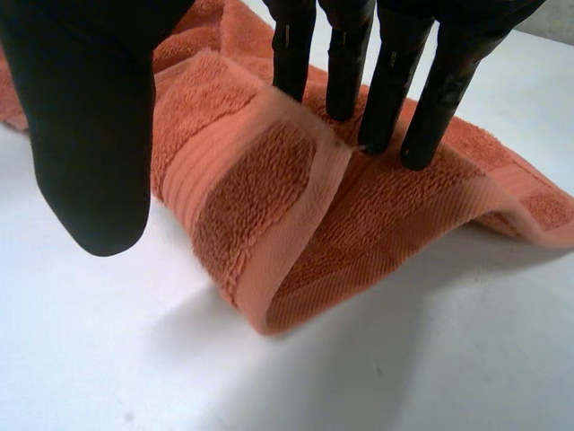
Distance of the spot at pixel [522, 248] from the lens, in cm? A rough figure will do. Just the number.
21
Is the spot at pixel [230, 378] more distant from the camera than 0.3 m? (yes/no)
no
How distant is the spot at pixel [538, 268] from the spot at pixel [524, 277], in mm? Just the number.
15
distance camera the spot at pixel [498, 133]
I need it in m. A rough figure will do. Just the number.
0.31
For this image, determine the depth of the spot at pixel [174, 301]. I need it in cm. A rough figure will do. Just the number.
17
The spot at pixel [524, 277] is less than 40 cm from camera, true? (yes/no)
yes
